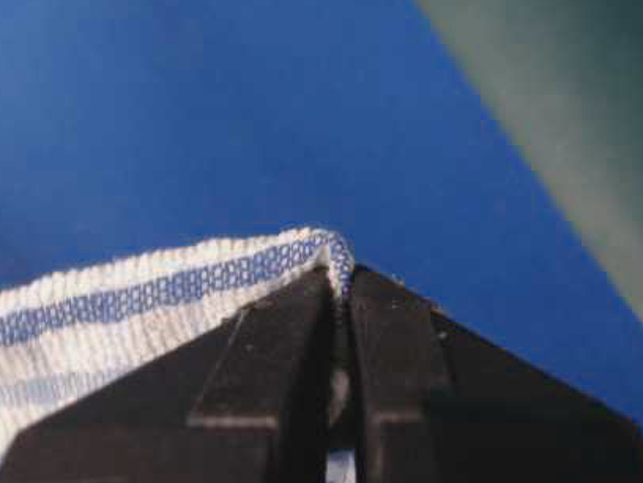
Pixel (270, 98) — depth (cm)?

Roughly 38.8 cm

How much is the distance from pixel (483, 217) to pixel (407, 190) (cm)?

Roughly 2.9 cm

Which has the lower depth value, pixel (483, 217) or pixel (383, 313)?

Pixel (383, 313)

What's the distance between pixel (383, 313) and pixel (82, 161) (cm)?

Roughly 27.0 cm

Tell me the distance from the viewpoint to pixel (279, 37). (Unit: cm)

Roughly 40.1 cm

